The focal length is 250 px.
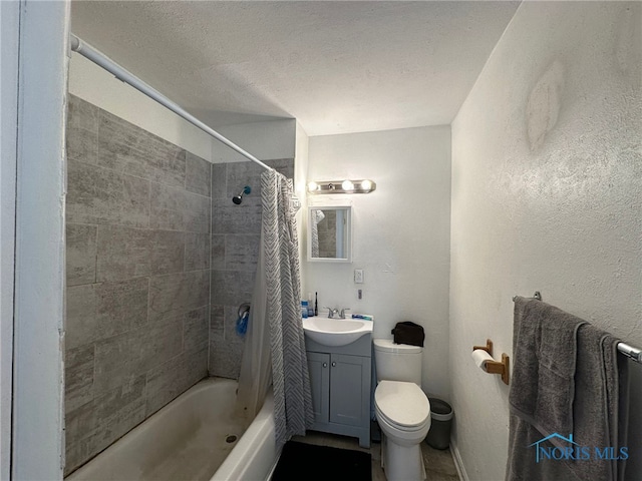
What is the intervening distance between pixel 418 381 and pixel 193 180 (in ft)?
7.36

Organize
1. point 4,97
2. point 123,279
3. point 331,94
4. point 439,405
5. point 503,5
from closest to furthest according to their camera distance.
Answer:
point 4,97
point 503,5
point 123,279
point 331,94
point 439,405

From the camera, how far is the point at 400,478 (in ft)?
4.82

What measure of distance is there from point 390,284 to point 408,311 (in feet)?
0.84

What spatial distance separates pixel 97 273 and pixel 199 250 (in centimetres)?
73

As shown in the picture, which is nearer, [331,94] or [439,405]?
[331,94]

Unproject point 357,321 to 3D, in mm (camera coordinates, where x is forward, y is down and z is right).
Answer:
(2000, 638, 289)

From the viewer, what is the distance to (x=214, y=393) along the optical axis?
1918 millimetres

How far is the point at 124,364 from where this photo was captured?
4.47 ft

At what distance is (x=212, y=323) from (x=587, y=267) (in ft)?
7.13

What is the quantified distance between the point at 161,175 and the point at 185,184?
205 mm

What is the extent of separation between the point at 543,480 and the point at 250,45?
198cm

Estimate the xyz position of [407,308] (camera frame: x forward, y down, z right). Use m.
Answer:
(2.05, 0.55, 0.70)

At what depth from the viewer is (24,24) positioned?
0.93ft

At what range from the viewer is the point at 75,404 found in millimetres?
1141

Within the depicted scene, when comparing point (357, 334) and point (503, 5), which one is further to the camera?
point (357, 334)

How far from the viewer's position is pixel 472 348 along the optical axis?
1469 millimetres

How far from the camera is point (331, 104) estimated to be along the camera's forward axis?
174cm

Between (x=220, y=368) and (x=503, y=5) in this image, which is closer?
(x=503, y=5)

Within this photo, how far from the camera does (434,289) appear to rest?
2023 millimetres

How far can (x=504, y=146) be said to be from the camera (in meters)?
1.13

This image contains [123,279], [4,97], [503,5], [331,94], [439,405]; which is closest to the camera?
[4,97]

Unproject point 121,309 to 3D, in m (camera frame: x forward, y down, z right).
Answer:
(1.34, 0.36, -1.06)
